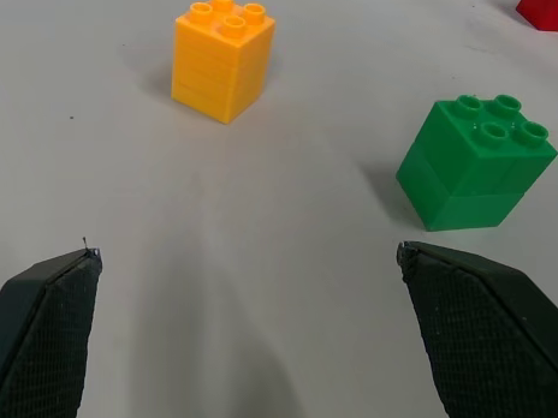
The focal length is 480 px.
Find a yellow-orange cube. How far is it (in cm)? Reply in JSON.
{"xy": [221, 55], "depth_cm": 18.9}
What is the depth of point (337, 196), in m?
0.194
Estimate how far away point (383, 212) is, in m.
0.191
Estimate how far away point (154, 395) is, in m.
0.134
